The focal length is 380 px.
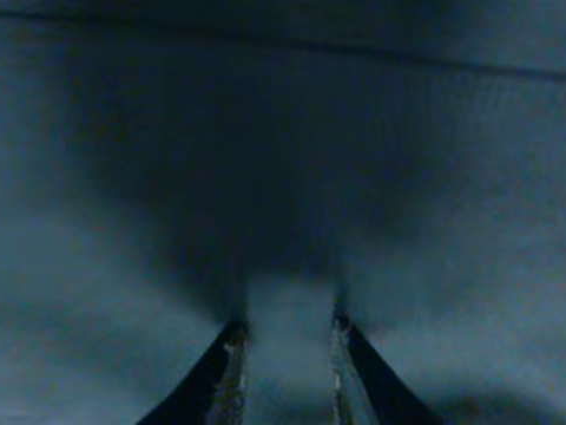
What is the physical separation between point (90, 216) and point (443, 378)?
9.5cm

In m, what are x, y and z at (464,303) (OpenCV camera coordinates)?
(0.041, 0.021, 0.086)

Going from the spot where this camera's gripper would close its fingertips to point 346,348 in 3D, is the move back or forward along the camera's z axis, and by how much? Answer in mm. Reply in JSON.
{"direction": "back", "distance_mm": 17}

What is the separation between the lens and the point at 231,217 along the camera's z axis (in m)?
0.08

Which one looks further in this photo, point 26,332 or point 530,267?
point 26,332

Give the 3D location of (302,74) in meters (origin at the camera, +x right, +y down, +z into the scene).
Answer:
(0.004, -0.025, 0.068)

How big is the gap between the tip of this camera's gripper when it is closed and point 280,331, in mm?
5

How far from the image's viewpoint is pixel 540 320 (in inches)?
3.36

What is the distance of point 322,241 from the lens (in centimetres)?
8.3

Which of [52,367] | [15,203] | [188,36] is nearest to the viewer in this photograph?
[188,36]

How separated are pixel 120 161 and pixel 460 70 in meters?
0.07

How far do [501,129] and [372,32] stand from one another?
0.096ft

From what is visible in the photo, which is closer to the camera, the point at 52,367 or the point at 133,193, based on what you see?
the point at 133,193

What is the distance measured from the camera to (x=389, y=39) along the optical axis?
0.06 m

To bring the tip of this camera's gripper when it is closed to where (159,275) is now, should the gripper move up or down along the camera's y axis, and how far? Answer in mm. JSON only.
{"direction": "up", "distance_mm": 19}

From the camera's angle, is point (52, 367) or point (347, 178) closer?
point (347, 178)

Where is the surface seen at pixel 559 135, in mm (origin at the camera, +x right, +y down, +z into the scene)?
(49, -14, 67)

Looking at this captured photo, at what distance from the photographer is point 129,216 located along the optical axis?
0.09m

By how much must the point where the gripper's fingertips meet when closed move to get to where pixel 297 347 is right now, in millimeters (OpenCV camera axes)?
(3, 0, 3)

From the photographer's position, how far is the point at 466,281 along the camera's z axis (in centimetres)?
8.3

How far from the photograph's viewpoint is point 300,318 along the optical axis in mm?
94

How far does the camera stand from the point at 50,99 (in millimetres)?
76

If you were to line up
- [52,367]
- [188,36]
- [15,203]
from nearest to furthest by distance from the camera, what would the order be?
1. [188,36]
2. [15,203]
3. [52,367]

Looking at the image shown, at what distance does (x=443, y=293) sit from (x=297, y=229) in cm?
3.6

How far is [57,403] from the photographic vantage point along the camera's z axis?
0.12 metres

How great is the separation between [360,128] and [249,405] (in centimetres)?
8.5

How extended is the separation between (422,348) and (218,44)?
82 mm
